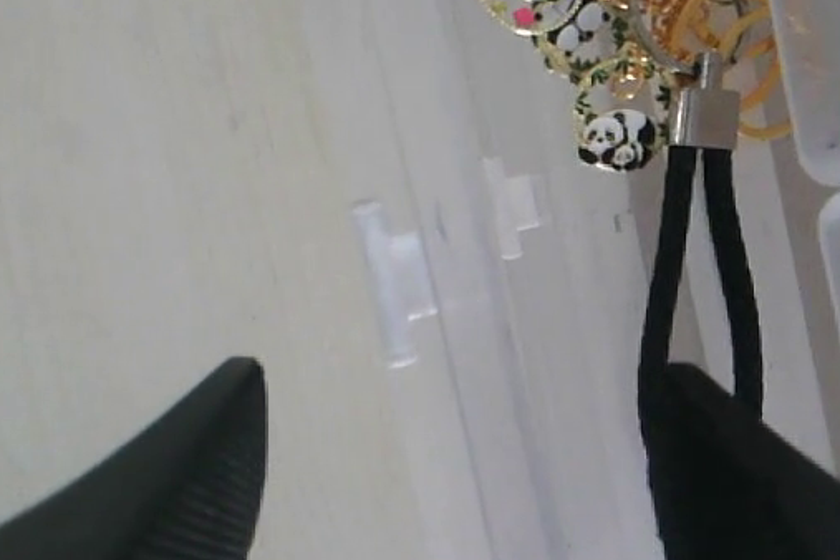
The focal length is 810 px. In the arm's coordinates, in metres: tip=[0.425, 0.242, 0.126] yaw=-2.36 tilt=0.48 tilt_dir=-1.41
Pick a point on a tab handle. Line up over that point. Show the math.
Tab handle: at (388, 284)
Going straight down, the gripper lands at: (342, 314)
Offset right in the image: about 0.014 m
Offset up in the image: about 0.009 m
Image right, in the arm's axes = (cos(yaw), sin(yaw)) = (cos(-2.36), sin(-2.36)) = (-0.710, -0.704)
Image up, in the arm's axes = (-sin(yaw), cos(yaw)) = (0.704, -0.710)
Move = offset right * image right + offset up * image up = 0.014 * (-0.710, -0.704) + 0.009 * (0.704, -0.710) = (-0.004, -0.016) m
Goal = tip + move = (0.425, 0.242) + (-0.004, -0.016) = (0.421, 0.226) m
Length of the move = sqrt((-0.004)^2 + (-0.016)^2) = 0.016 m
Lined up to begin with (within 0.02 m)? 0.016 < 0.02, so yes
